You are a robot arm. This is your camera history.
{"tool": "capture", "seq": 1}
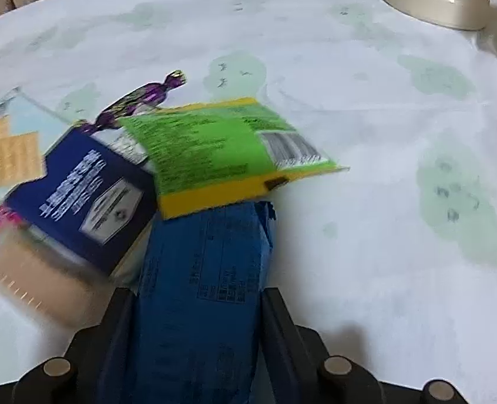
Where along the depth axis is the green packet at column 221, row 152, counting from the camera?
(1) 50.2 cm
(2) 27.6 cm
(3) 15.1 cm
(3) 15.1 cm

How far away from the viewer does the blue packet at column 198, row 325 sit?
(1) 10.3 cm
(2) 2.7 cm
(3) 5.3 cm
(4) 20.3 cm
(1) 10.3 cm

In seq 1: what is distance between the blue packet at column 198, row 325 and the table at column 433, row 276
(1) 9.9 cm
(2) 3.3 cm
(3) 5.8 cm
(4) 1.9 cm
(1) 9.9 cm

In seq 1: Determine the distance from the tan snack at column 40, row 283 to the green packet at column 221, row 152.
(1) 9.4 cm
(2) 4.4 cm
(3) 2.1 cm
(1) 9.4 cm

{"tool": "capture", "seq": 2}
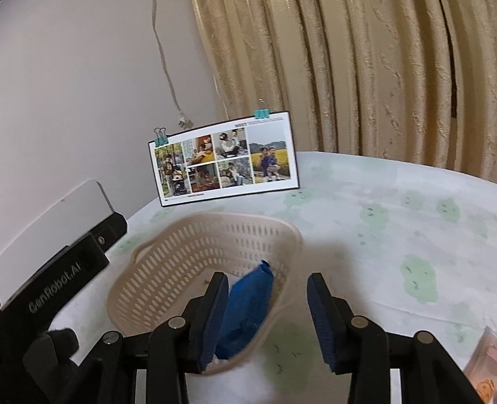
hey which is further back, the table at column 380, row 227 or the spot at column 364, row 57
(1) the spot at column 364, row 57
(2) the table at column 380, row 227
(1) the spot at column 364, row 57

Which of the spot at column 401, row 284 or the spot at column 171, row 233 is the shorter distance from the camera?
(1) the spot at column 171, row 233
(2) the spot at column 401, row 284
(2) the spot at column 401, row 284

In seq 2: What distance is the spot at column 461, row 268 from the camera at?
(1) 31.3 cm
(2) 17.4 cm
(2) 17.4 cm

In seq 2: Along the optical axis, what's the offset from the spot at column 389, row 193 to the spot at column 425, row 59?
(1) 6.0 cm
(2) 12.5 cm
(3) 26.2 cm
(2) 12.5 cm

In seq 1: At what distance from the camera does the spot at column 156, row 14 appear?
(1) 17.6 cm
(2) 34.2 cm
(2) 34.2 cm

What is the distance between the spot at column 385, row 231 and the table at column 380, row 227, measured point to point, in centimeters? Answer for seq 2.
1.0 cm

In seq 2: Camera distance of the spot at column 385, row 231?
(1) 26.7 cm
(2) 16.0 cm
(1) 26.7 cm

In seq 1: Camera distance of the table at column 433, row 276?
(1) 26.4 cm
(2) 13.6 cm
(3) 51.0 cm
(2) 13.6 cm

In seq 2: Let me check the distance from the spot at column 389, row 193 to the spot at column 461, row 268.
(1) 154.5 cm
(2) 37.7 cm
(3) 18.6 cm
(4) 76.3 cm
(3) 18.6 cm

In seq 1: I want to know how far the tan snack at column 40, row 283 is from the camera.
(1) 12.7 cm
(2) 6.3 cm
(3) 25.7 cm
(1) 12.7 cm

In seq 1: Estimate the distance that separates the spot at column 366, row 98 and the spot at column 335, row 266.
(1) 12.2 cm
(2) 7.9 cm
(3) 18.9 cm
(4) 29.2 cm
(1) 12.2 cm

